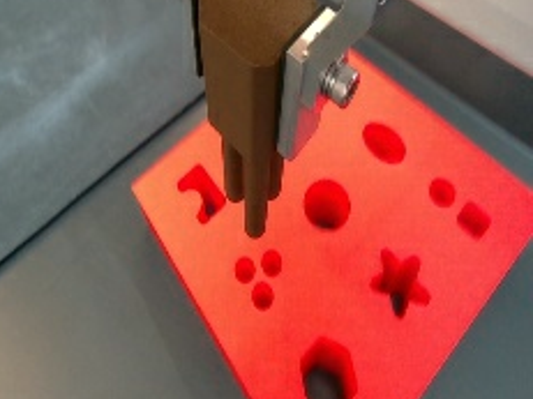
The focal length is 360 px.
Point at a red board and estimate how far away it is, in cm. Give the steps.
Position in the image: (391, 234)
Edges: (212, 335), (505, 168)
Apparent span = sqrt((505 - 212)^2 + (335 - 168)^2) = 337 px
Real span ≈ 24.0 cm
Distance from the camera = focal length * real span / apparent span = 360 * 24.0 / 337 = 25.6 cm
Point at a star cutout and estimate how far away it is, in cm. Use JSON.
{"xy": [398, 277], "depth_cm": 25.9}
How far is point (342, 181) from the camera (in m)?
0.286
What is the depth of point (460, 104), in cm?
36.7
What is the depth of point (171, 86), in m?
0.401
